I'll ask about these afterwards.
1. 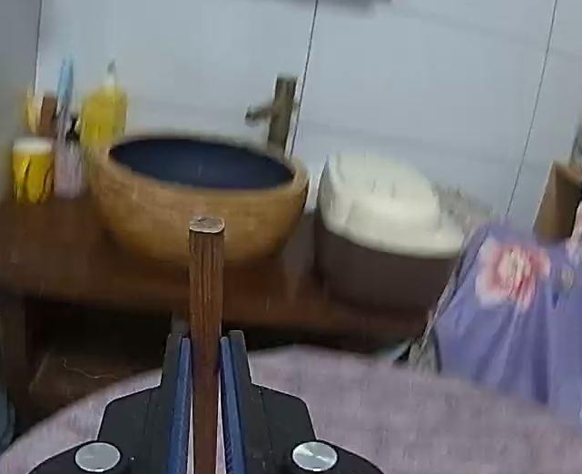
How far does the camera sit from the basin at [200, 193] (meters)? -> 0.814 m from the camera.
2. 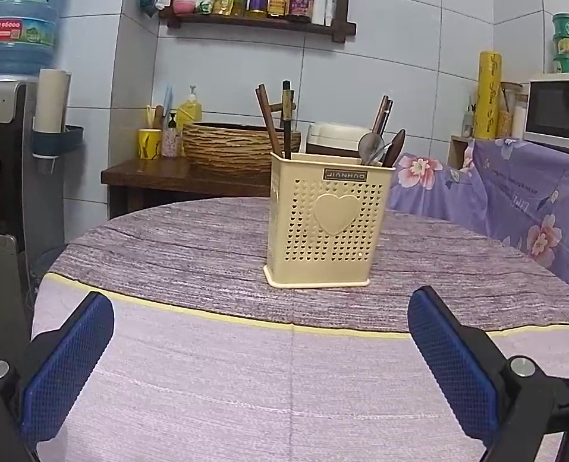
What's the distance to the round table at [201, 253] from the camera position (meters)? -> About 0.506 m from the camera.
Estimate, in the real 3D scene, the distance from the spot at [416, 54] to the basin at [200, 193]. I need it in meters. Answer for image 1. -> Approximately 0.663 m.
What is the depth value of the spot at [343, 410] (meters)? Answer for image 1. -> The camera is 0.642 m from the spot at [343, 410].
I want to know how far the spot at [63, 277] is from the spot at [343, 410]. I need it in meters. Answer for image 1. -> approx 0.459 m
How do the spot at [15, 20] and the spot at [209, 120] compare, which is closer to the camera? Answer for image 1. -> That would be the spot at [15, 20].
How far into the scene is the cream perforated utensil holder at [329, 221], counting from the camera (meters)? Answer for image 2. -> It's about 0.420 m away.
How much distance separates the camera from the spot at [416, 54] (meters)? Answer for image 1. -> 1.194 m or so.
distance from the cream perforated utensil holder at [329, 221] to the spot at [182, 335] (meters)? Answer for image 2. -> Just about 0.206 m.
